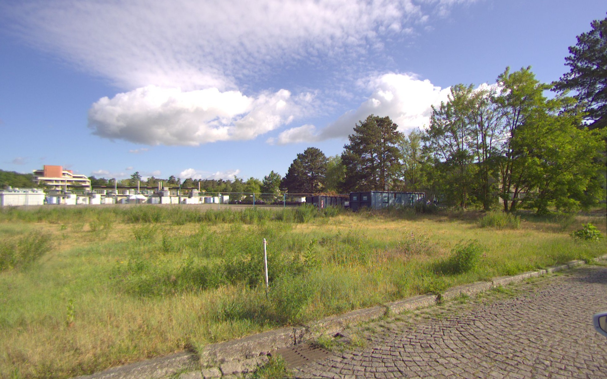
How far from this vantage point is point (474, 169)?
24.8 meters

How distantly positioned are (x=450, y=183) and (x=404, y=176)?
121 ft

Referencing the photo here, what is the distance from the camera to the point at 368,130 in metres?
63.7

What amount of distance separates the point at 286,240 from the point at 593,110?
41.5m

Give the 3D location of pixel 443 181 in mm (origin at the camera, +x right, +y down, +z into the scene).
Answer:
(11472, -801, 26013)

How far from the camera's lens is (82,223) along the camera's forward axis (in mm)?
14939

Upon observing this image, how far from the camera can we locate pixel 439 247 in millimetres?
7480

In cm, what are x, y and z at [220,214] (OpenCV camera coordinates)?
(-435, 110, 1586)

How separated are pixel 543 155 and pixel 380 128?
4837 cm

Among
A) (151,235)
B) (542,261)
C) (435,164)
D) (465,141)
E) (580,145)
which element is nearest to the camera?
(542,261)

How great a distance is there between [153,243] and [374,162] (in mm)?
56808

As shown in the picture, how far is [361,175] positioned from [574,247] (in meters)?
54.0

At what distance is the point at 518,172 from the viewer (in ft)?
73.3

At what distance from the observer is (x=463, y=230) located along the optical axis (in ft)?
42.9

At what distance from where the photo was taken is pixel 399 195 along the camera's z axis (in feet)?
84.2

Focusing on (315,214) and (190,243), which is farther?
(315,214)

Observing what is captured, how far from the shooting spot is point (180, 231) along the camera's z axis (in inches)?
494

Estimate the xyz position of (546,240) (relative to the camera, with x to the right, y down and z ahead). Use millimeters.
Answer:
(6756, 1304, 8747)

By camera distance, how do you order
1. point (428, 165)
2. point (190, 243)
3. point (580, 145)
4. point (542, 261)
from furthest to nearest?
point (428, 165)
point (580, 145)
point (190, 243)
point (542, 261)

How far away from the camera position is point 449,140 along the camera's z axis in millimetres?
24426

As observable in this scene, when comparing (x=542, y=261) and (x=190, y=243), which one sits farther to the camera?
(x=190, y=243)

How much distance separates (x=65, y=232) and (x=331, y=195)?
2258 cm

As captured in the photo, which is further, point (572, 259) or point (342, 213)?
point (342, 213)
